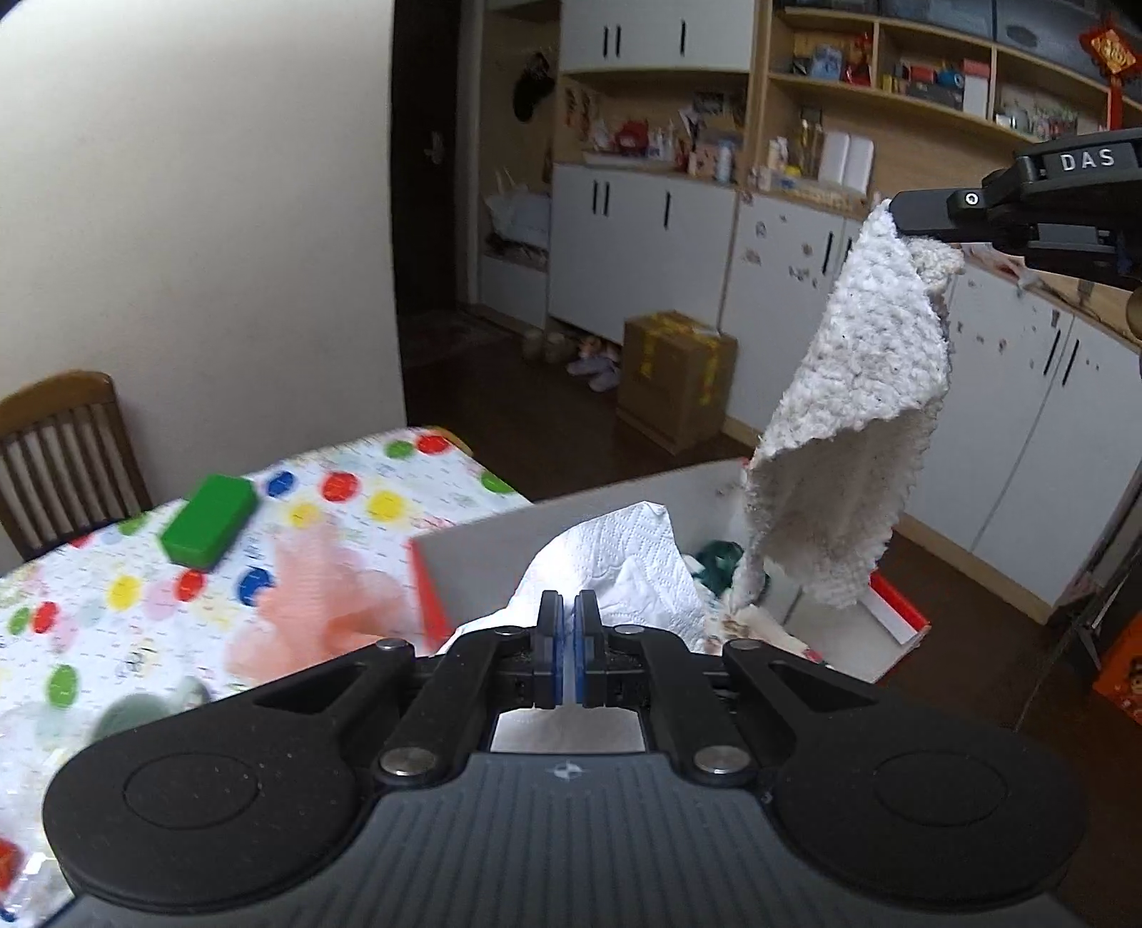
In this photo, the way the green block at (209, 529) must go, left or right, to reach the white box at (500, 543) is right.
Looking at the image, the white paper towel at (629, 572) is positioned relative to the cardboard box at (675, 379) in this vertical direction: down.
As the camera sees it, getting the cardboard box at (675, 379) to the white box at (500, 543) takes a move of 420 millimetres left, 377 millimetres down and 1445 millimetres back.
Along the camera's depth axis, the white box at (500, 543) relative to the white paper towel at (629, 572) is farther.
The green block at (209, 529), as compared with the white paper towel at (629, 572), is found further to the left in the image.
